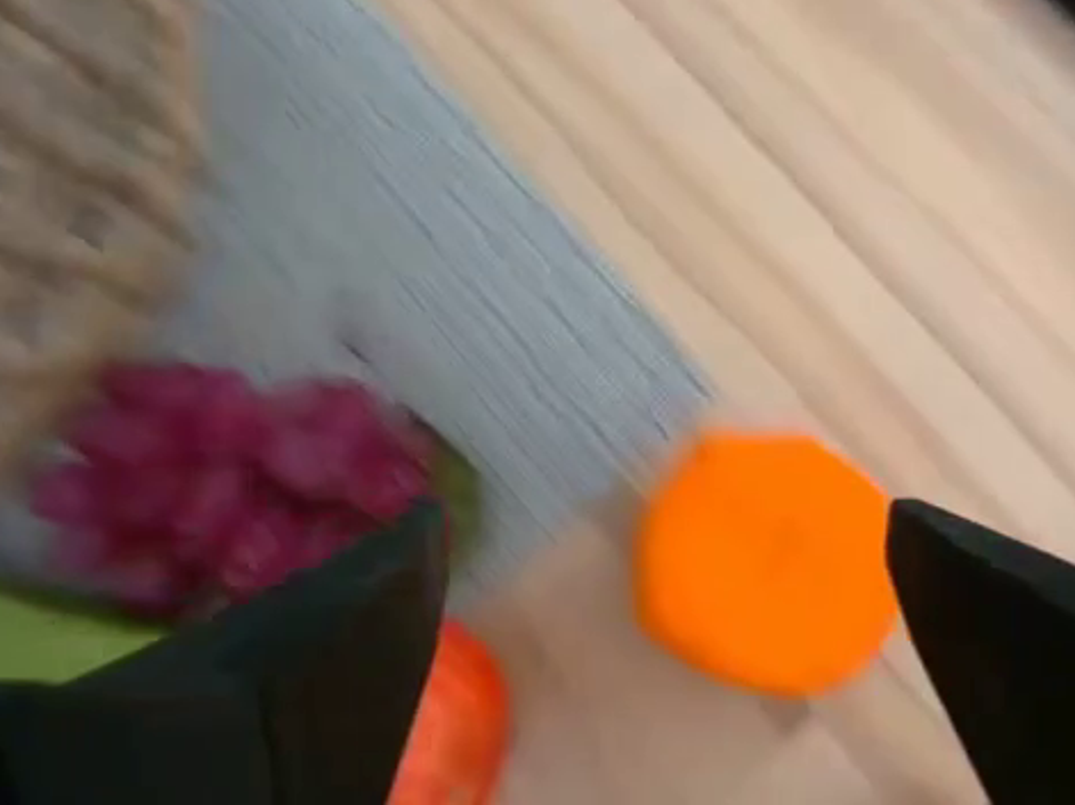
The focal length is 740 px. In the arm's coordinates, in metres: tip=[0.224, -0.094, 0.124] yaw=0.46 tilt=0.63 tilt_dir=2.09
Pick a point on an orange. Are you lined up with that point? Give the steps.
Orange: pixel (765, 562)
Where the gripper would land if it went straight down: (663, 558)
Gap right in the image ≈ 0.026 m
Gap up in the image ≈ -0.001 m
Image right, in the arm's axes = (cos(yaw), sin(yaw)) = (cos(0.46), sin(0.46)) = (0.896, 0.444)
Image up, in the arm's axes = (-sin(yaw), cos(yaw)) = (-0.444, 0.896)
Move = gap right * image right + gap up * image up = 0.026 * (0.896, 0.444) + (-0.001) * (-0.444, 0.896) = (0.024, 0.011) m
New position = tip + move = (0.224, -0.094) + (0.024, 0.011) = (0.248, -0.083) m
Distance to move = sqrt(0.024^2 + 0.011^2) = 0.026 m
Lined up (within 0.02 m)? 0.026 >= 0.02, so no
